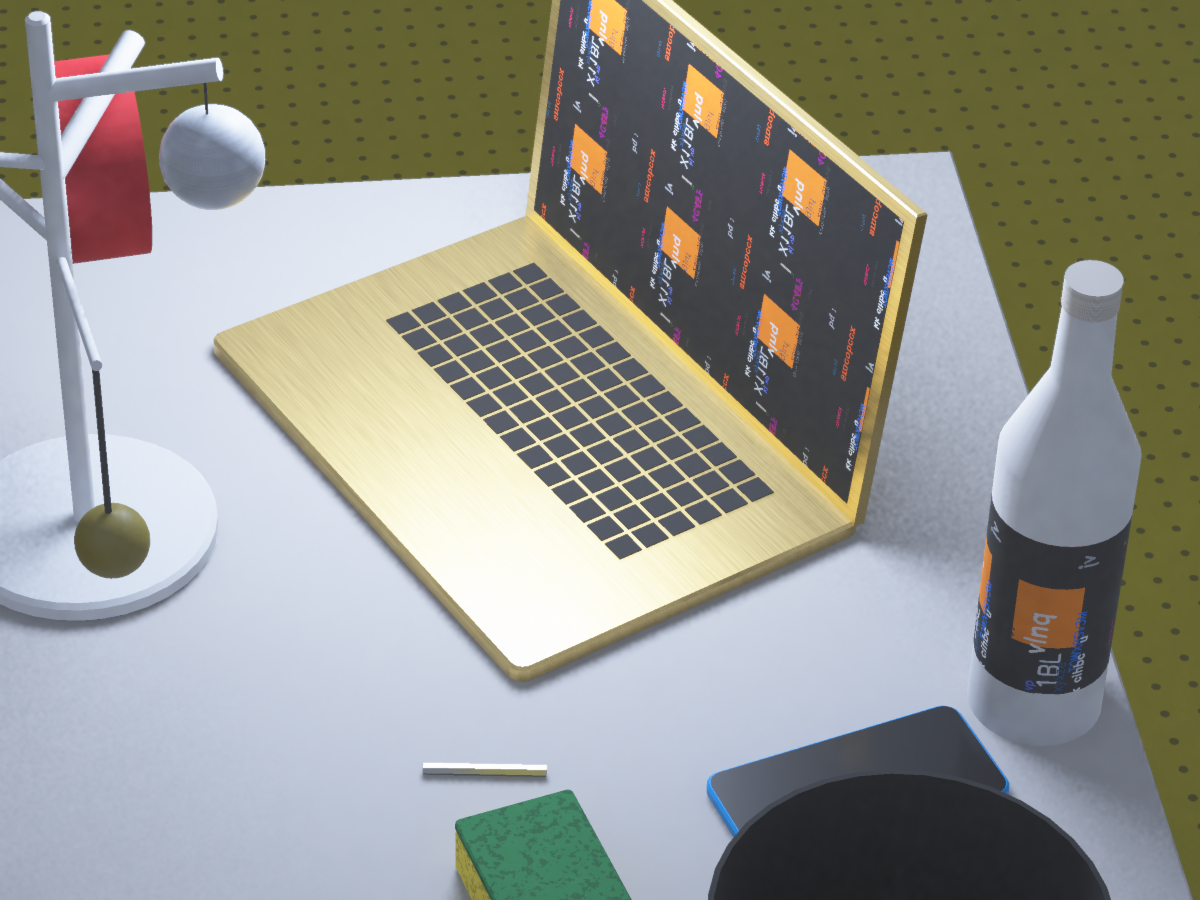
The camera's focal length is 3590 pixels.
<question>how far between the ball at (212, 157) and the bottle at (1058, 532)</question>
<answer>Going straight from the ball at (212, 157) to the bottle at (1058, 532) covers 1.6 ft.</answer>
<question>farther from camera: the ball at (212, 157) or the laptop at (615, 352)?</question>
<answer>Between the ball at (212, 157) and the laptop at (615, 352), the one lying at greater depth is the laptop.</answer>
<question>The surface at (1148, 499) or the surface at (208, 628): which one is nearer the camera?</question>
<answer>Of the surface at (1148, 499) and the surface at (208, 628), the lower depth value goes to the surface at (208, 628).</answer>
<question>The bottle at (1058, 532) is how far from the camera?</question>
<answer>Seen from the camera, the bottle at (1058, 532) lies at a depth of 6.2 ft.</answer>
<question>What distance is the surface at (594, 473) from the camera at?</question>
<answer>Relative to the camera, the surface at (594, 473) sits at a depth of 7.1 ft.</answer>
